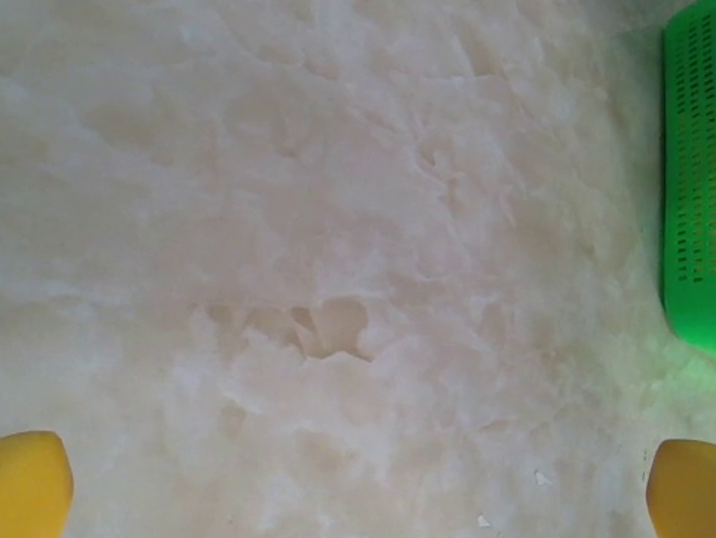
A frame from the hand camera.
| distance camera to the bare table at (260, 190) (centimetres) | 23.7 |
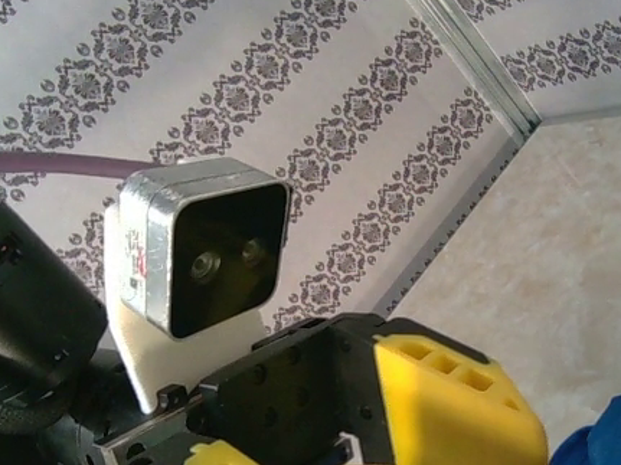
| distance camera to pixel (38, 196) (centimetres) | 70.2 |
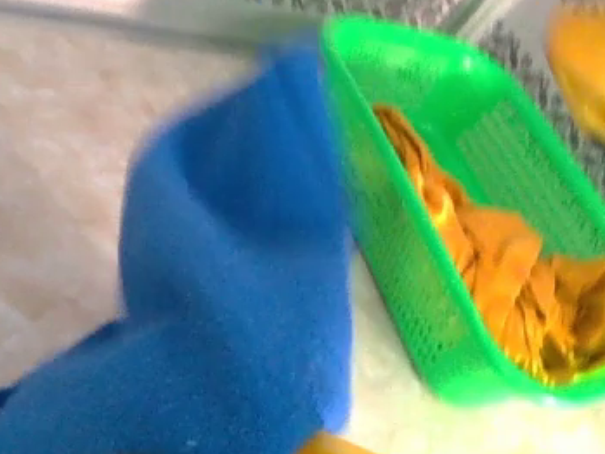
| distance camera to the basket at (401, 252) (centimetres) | 52.7 |
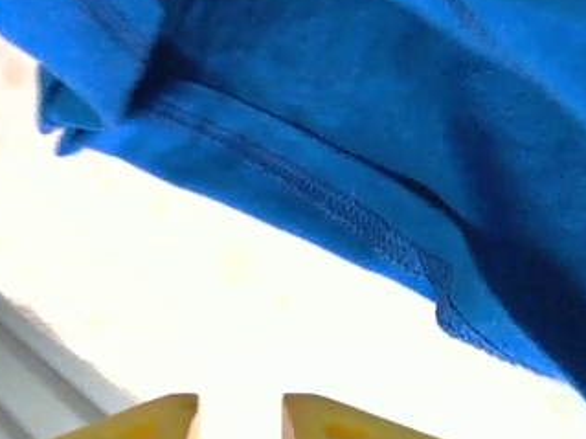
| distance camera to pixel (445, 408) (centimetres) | 17.8 |
